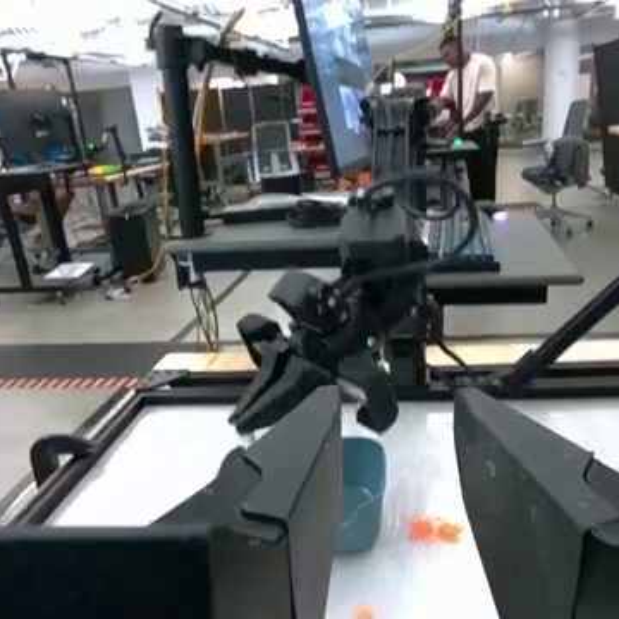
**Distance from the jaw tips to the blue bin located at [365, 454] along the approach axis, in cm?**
36.6

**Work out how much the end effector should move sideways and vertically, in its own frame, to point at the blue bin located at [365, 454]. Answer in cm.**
0.4 to the right, 25.7 down

